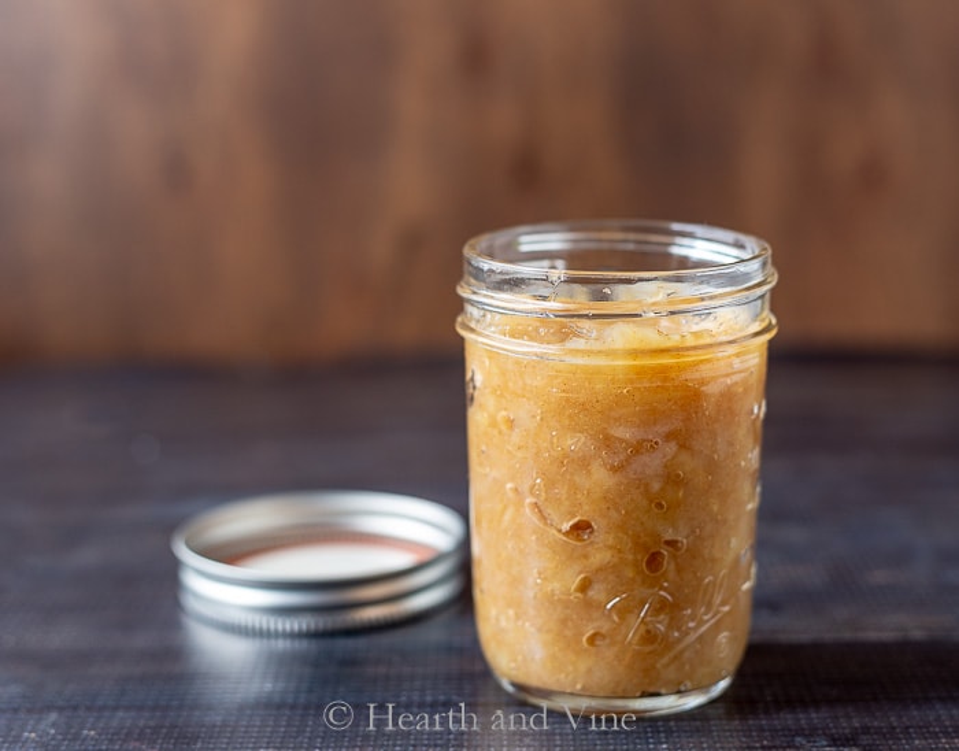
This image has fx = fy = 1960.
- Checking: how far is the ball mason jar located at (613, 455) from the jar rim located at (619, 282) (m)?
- 0.036m
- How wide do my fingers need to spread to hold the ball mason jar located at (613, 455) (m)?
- Probably around 0.061m.
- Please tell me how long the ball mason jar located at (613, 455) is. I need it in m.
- I'd guess 0.103m.
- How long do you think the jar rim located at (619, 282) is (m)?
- Looks like 0.066m.
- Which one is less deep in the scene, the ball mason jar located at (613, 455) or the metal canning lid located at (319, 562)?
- The ball mason jar.
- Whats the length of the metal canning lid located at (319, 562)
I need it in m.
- It's 0.073m long.
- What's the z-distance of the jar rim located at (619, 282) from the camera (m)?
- About 0.402m.
